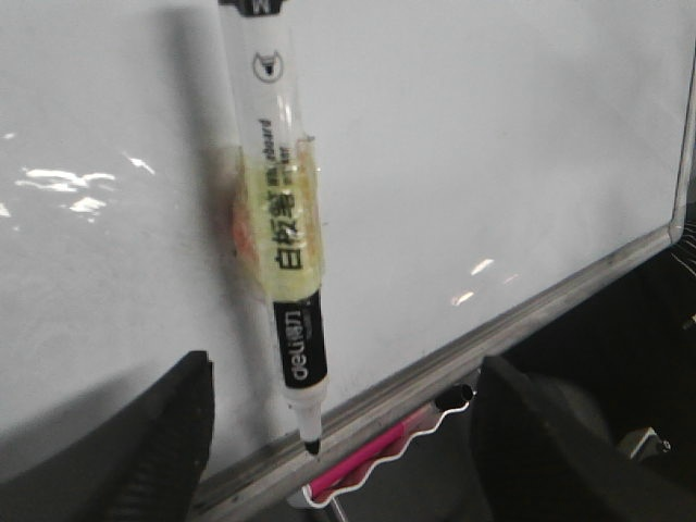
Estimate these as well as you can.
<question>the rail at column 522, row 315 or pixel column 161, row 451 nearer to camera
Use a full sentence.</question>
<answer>Between pixel column 161, row 451 and the rail at column 522, row 315, the nearer to the camera turns out to be pixel column 161, row 451.</answer>
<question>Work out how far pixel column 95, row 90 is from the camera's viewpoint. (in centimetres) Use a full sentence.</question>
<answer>Pixel column 95, row 90 has a depth from the camera of 12.5 cm.</answer>
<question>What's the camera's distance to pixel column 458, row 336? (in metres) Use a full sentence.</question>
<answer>Pixel column 458, row 336 has a depth from the camera of 0.247 m.</answer>
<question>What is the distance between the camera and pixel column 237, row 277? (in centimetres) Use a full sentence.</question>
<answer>Seen from the camera, pixel column 237, row 277 lies at a depth of 16.1 cm.</answer>
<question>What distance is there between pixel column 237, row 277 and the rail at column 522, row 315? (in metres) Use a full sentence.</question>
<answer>Pixel column 237, row 277 and the rail at column 522, row 315 are 0.175 m apart.</answer>
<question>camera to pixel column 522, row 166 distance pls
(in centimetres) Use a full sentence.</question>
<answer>The distance between the lens and pixel column 522, row 166 is 25.7 cm.</answer>
